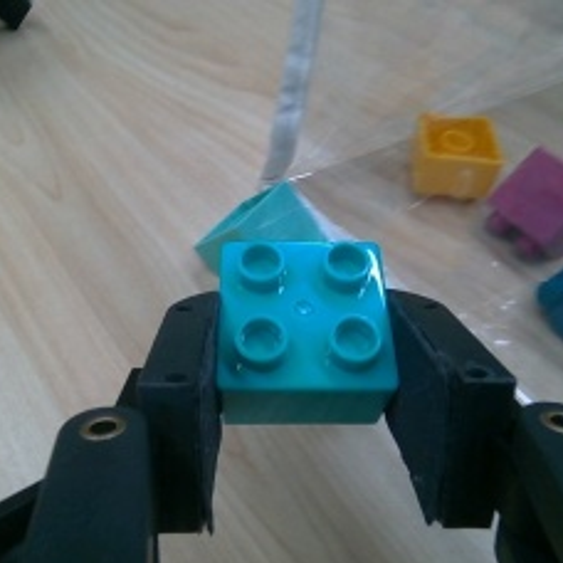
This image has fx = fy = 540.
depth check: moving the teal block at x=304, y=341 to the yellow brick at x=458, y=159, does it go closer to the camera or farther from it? farther
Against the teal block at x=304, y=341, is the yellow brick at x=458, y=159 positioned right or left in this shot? right
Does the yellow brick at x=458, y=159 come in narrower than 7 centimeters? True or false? True.
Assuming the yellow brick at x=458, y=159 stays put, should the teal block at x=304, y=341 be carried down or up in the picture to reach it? up
